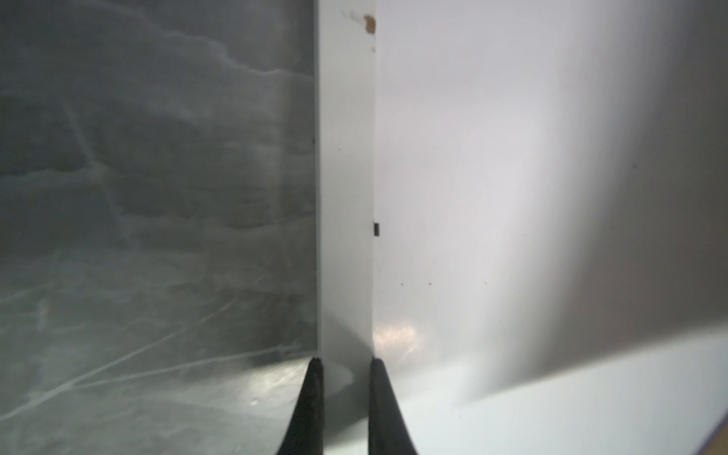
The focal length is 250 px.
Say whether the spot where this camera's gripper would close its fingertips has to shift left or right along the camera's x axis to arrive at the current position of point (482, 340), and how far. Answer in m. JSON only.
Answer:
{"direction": "right", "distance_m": 0.056}

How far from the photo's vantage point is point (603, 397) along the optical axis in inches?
4.45

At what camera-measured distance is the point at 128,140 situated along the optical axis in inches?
3.52

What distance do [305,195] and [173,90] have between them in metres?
0.057

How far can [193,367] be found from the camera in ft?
0.336

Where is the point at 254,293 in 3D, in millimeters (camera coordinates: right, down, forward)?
(-39, 24, 103)

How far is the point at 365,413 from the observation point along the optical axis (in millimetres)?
67

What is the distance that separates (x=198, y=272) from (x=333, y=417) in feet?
0.231

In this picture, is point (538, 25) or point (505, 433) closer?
point (538, 25)

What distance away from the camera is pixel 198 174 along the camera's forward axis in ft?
0.310

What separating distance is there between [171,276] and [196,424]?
0.060m

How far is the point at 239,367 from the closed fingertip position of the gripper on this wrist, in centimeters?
4.7

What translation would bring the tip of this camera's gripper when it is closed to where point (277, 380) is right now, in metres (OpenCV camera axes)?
(-0.030, 0.009, 0.015)

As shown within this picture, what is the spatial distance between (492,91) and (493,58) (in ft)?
0.033

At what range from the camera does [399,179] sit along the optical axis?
0.093 meters

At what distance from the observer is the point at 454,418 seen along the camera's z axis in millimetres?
111

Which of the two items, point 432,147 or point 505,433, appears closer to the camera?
point 432,147

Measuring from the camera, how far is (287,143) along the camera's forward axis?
98 millimetres

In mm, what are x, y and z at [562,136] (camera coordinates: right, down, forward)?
(79, -33, 94)

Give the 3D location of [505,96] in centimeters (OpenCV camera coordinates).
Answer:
(5.5, -4.5, 9.0)

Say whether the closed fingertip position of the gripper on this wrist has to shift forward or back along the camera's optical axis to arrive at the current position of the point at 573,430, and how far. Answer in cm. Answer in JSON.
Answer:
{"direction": "forward", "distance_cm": 2.0}

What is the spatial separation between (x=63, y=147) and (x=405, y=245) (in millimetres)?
124

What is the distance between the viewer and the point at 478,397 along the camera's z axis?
110mm

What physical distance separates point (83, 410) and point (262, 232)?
0.305 ft
